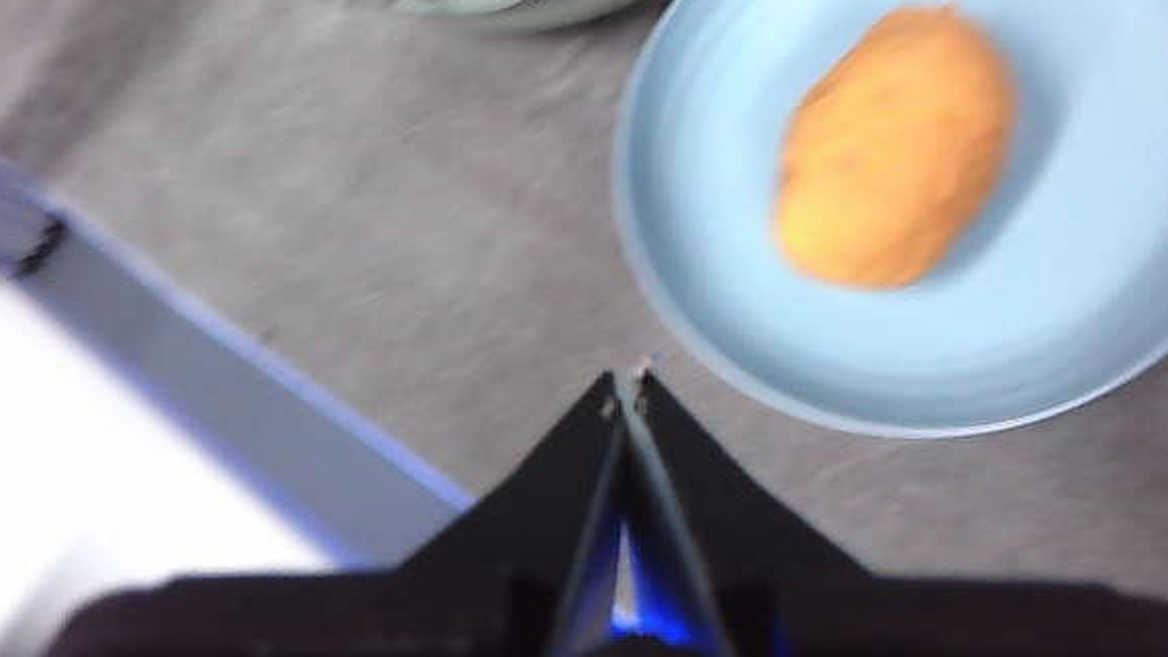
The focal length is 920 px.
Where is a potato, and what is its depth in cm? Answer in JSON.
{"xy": [899, 139], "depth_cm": 26.1}
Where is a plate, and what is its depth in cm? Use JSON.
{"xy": [1115, 229], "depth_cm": 28.3}
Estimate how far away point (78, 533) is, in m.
0.378
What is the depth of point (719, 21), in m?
0.348
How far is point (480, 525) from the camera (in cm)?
8.7
